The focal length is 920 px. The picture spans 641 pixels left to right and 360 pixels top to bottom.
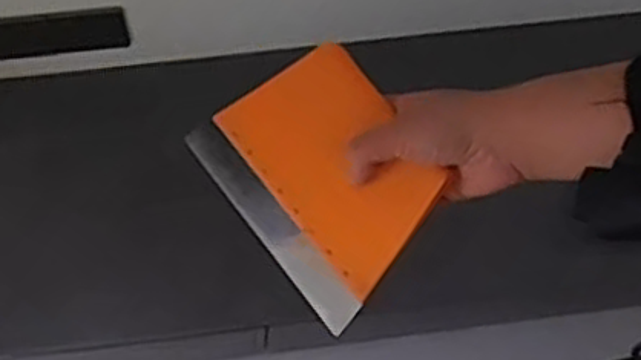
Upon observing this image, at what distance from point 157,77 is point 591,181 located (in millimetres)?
824

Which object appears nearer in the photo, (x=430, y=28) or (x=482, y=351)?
(x=430, y=28)

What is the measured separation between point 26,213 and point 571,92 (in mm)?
884

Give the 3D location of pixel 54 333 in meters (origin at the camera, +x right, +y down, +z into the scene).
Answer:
(-0.355, 0.205, 1.220)

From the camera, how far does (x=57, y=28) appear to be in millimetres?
1069

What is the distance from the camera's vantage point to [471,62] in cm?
123.8

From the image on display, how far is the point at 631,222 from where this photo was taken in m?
0.448

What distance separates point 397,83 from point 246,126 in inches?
24.81

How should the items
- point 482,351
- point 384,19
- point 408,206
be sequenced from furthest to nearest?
point 482,351 → point 384,19 → point 408,206

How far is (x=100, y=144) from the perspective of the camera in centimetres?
121.1

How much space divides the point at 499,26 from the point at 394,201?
68.3 centimetres

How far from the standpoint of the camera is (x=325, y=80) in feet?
1.981

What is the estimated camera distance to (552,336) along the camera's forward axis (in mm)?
1363

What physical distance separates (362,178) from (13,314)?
780 mm

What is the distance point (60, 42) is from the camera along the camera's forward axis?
42.92 inches

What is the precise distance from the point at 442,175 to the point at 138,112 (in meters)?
0.714

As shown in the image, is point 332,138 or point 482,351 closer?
point 332,138

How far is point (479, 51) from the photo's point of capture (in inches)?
48.41

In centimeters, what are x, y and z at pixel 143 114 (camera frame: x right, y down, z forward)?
(-23.3, -8.7, 120.9)

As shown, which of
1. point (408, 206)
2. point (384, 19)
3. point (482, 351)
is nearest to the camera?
point (408, 206)

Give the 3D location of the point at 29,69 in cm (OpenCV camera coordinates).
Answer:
(-36.6, -13.9, 115.1)

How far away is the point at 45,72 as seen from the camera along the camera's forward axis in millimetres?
1158

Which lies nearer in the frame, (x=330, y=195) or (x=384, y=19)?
(x=330, y=195)
